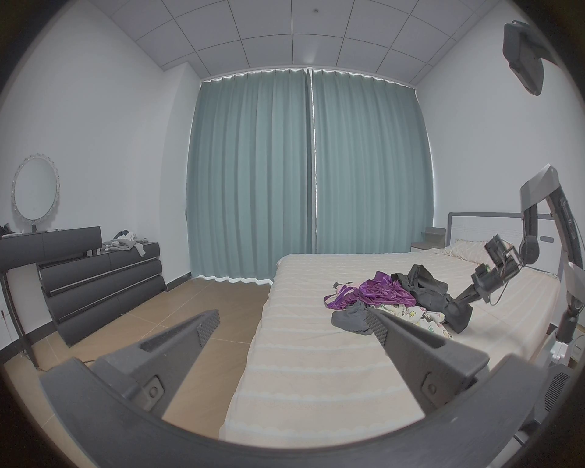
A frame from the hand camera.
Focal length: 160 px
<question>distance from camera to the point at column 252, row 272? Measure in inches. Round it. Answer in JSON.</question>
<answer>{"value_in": 75}</answer>
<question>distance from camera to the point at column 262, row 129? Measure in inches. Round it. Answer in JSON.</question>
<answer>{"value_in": 65}</answer>
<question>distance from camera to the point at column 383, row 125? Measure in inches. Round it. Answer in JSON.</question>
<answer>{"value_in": 63}</answer>
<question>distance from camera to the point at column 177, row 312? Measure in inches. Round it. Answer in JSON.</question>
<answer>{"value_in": 42}</answer>
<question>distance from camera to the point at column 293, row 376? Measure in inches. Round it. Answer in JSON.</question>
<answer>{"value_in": 11}</answer>
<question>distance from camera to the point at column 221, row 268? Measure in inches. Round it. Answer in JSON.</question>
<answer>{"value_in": 74}</answer>
